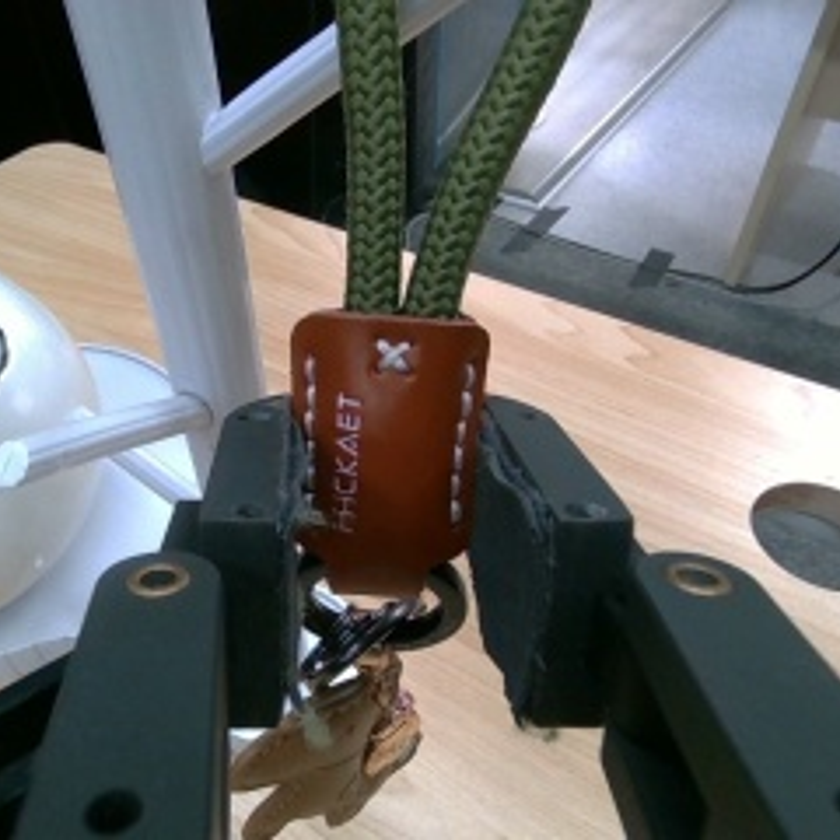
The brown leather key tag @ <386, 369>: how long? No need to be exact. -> approximately 3 cm
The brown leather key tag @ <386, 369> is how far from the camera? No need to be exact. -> approximately 9 cm
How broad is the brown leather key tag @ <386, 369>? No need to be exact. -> approximately 2 cm
